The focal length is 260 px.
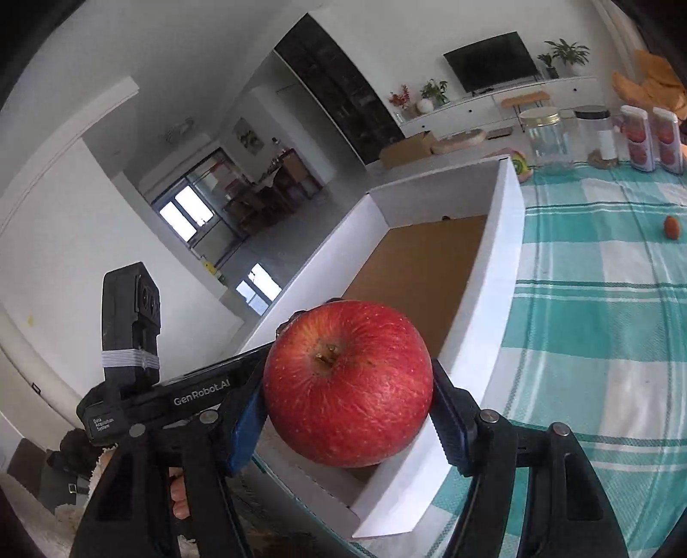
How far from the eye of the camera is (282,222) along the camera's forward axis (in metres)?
4.09

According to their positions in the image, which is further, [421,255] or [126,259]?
[126,259]

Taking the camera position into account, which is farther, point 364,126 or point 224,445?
point 364,126

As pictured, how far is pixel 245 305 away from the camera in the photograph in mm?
2524

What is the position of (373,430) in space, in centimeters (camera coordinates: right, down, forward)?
(0.8, 4.3, 7.7)

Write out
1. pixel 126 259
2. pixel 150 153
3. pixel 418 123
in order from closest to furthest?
pixel 126 259 → pixel 418 123 → pixel 150 153

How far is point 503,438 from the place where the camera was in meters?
0.06

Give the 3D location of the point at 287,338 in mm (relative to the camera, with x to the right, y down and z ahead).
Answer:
(-23, 16, 97)

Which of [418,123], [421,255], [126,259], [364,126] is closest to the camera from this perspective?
[421,255]

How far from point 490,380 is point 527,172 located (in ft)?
1.35

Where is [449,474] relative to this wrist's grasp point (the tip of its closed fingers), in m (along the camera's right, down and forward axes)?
(0.091, 0.126, 0.057)

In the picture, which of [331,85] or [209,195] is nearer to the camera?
[331,85]

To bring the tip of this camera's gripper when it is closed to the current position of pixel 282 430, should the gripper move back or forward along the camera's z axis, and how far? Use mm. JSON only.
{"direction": "back", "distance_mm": 45}

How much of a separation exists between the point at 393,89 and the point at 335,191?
1650 mm

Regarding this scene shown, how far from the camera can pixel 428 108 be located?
223.2cm

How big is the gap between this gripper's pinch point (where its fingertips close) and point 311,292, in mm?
314

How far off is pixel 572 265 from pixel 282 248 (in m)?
3.08

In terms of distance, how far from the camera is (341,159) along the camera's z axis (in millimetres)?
4187

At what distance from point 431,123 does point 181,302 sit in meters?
2.95

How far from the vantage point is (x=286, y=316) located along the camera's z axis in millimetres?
404

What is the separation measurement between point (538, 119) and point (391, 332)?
0.51 metres

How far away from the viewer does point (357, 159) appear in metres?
4.13

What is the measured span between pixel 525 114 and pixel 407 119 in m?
2.79

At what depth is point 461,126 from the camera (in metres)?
2.15

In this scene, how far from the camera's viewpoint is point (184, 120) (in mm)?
3082

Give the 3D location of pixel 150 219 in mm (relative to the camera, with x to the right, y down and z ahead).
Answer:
(-1916, -738, 1966)

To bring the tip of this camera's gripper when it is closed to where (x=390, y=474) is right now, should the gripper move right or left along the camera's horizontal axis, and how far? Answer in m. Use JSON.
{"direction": "right", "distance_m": 0.025}
